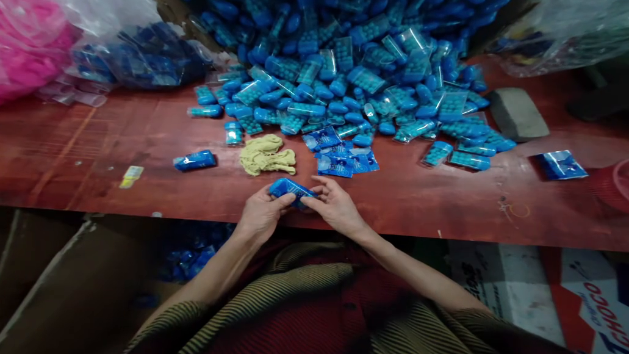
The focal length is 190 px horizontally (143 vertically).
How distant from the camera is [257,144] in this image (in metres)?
0.372

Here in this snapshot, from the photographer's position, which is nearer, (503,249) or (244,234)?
(244,234)

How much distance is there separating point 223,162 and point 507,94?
24.10 inches

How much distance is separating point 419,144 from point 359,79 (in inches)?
8.23

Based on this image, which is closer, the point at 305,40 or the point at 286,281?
the point at 286,281

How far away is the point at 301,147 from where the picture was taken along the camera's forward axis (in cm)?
39.3

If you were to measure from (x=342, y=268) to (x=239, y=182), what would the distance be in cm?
26.1

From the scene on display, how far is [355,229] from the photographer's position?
10.41 inches

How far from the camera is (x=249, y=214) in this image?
268 mm

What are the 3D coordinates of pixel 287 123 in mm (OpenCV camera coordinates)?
(-54, -142, 375)

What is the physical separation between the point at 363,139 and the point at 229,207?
1.024ft

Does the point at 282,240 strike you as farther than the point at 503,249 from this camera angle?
No

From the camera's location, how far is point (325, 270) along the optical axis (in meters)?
0.292

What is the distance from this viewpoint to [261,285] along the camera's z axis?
24.7 centimetres

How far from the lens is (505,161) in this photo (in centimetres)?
39.4

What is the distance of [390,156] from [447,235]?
0.208m

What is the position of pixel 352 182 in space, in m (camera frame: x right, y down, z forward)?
(0.073, 0.014, 0.373)

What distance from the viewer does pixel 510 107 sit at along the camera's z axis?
1.249 ft

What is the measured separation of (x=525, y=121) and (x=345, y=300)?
0.518 meters

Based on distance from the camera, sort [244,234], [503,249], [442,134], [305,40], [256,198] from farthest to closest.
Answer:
[503,249]
[442,134]
[305,40]
[256,198]
[244,234]

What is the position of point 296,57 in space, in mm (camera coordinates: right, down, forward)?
(-36, -322, 370)

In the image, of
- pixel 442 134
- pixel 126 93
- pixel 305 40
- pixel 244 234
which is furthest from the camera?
pixel 126 93

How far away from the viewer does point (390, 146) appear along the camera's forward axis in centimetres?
39.5
